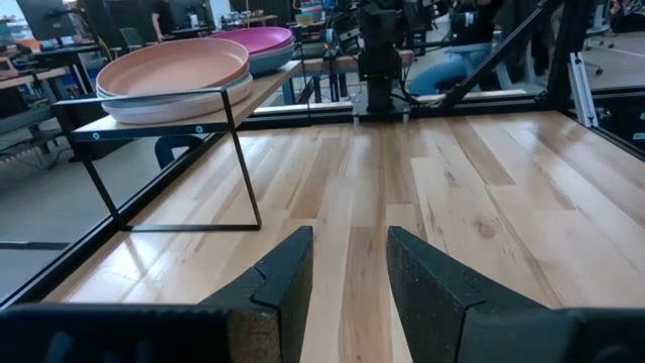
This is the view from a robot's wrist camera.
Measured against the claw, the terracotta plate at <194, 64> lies left.
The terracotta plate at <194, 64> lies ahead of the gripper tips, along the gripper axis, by 38 cm.
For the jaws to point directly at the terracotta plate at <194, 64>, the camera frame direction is up.
